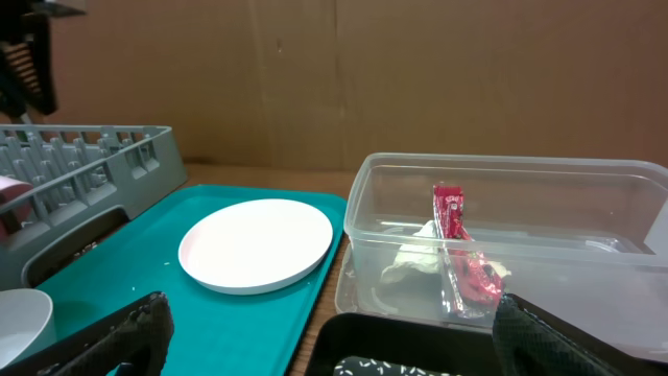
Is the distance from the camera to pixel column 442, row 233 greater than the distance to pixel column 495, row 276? yep
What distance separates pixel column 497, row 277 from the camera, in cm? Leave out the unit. 26.5
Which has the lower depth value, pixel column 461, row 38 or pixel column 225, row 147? pixel column 461, row 38
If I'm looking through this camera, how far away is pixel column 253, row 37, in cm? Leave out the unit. 57.4
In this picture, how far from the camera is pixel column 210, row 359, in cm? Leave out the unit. 28.7
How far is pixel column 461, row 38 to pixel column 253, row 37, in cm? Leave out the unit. 33.7
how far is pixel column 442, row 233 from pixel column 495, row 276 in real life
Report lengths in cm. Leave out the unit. 7.1
